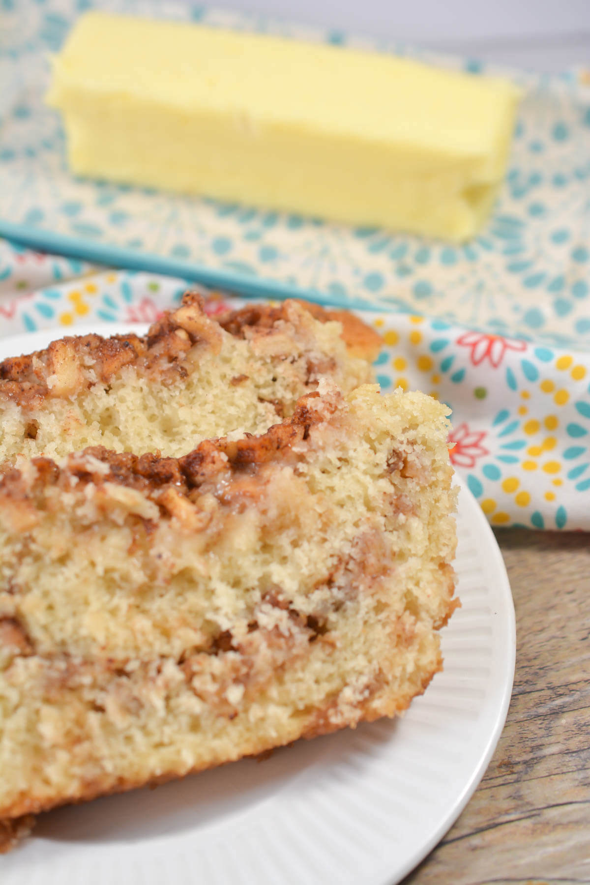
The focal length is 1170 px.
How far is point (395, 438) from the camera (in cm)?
18.2
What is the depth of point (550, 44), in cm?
35.6
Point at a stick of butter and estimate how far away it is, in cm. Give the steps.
Location: (285, 122)
Edges: (51, 87), (504, 161)
Apparent span = √((504 − 51)² + (161 − 87)²) = 459 px
Real span ≈ 11.6 cm
Depth = focal length × real span ÷ apparent span = 1170 × 11.6 ÷ 459 = 29.6 cm
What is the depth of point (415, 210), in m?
0.297
